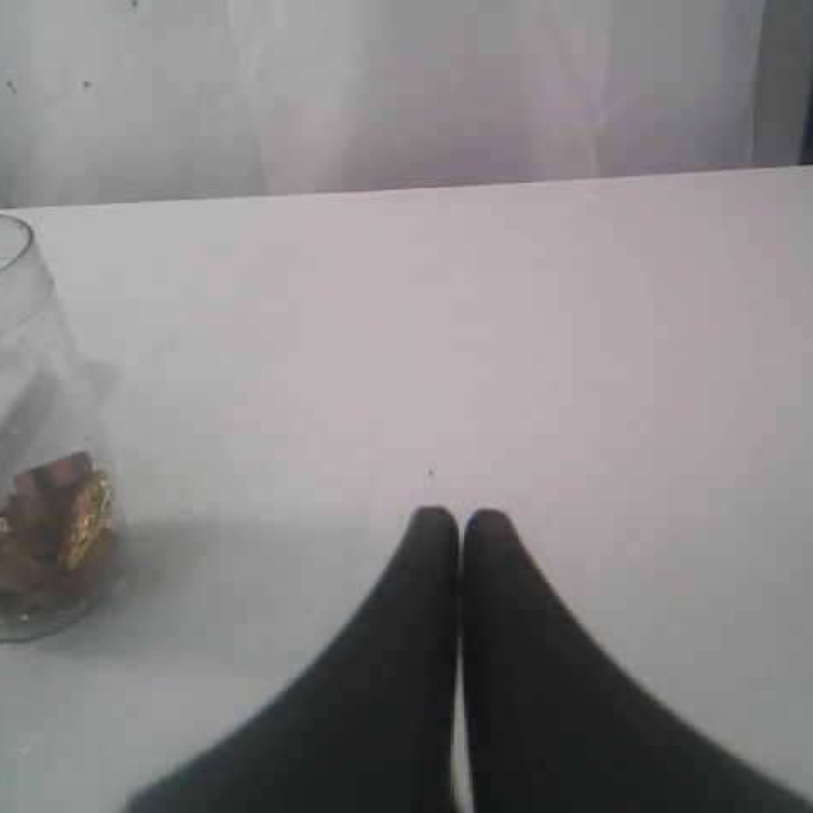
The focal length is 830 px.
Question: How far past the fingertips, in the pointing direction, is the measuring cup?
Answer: The fingertips would draw level with the measuring cup after a forward move of 130 mm.

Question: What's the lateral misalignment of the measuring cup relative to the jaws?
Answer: Relative to the jaws, the side-to-side position of the measuring cup is 135 mm left.

